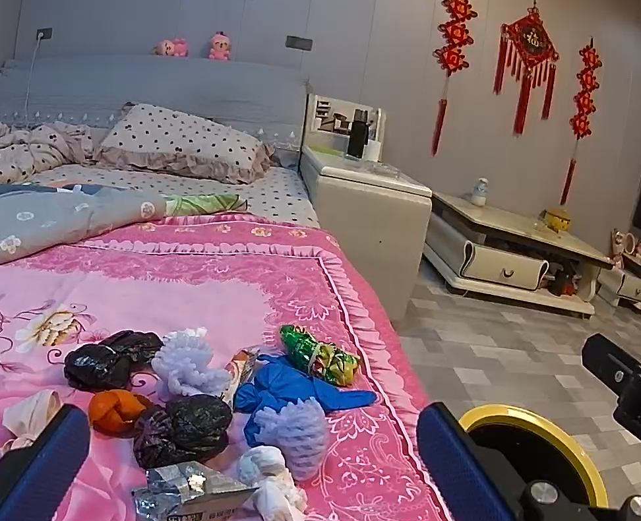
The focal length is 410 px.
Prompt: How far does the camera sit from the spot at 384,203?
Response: 58.1 inches.

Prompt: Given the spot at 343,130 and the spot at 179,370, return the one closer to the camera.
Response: The spot at 179,370.

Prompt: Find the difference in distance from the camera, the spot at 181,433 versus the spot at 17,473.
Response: 8.5 inches.

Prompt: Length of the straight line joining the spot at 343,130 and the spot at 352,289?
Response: 68.7 inches.

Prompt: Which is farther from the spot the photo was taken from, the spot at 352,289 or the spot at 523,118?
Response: The spot at 523,118.

